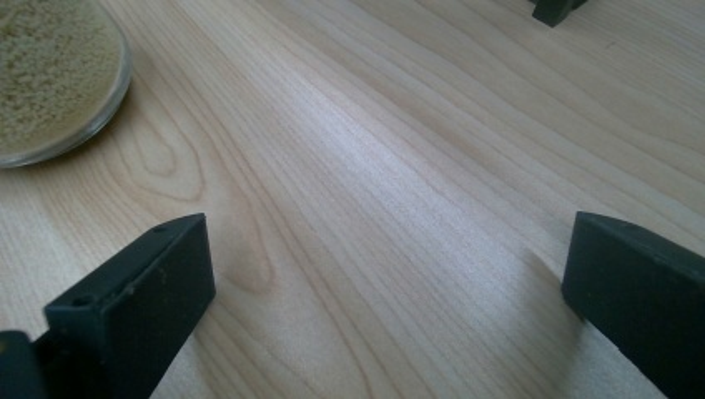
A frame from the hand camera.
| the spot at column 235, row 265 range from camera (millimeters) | 113 |
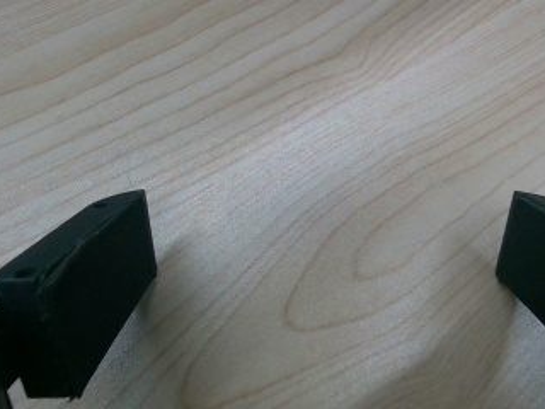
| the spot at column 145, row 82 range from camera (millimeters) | 149 |
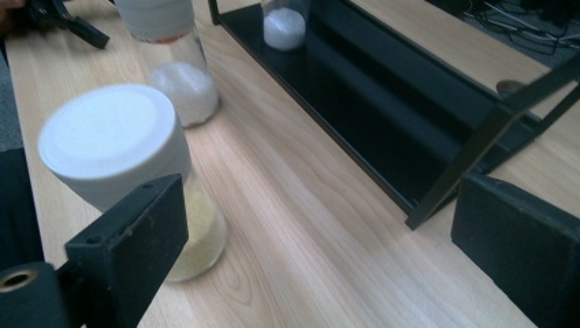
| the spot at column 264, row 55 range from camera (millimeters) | 392 |
